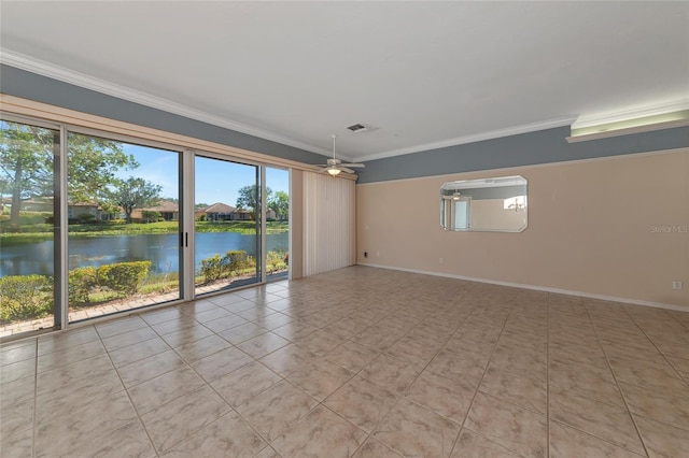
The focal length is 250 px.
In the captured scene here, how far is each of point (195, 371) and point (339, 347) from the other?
4.39 feet

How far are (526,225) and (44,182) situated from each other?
7.14m

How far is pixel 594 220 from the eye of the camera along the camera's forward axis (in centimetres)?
413

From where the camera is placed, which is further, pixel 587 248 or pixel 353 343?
pixel 587 248

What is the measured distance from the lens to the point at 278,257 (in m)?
5.49

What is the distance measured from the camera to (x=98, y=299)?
11.0 feet

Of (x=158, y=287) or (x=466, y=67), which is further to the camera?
(x=158, y=287)

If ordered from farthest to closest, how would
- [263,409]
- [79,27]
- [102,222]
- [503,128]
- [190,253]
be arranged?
[503,128] → [190,253] → [102,222] → [79,27] → [263,409]

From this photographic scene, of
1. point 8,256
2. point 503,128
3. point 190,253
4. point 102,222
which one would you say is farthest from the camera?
point 503,128

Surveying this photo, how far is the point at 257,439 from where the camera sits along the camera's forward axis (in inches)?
60.8

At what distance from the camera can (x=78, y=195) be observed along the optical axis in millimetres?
3088

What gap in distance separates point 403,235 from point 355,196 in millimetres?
1834

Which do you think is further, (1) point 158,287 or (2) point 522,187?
(2) point 522,187

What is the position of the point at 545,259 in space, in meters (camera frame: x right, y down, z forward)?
(3.66, 0.56, 4.56)

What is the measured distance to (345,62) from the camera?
9.05 feet

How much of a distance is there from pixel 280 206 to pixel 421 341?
3.86 metres

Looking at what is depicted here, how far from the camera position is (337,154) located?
663 cm

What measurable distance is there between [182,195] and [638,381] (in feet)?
18.5

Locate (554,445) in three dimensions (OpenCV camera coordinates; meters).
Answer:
(1.26, 1.30, 1.50)

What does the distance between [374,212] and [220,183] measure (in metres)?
3.91

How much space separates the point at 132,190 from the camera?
3506 millimetres

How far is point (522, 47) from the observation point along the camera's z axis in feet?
8.20

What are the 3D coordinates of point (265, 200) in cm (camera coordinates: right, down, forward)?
(-157, -57, 498)
